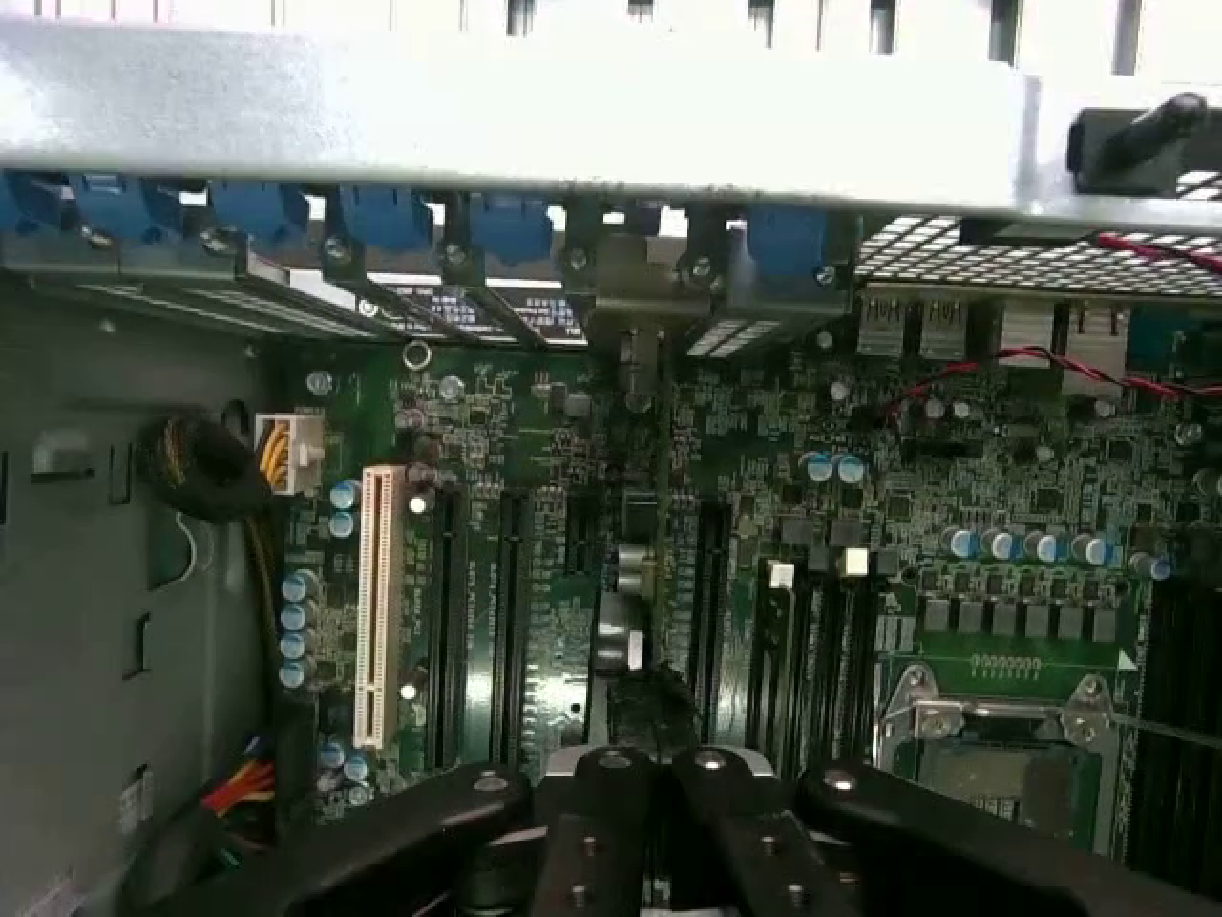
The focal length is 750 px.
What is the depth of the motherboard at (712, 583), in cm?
23.6
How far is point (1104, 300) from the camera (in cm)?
19.5
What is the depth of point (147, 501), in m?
0.182
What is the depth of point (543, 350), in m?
0.232
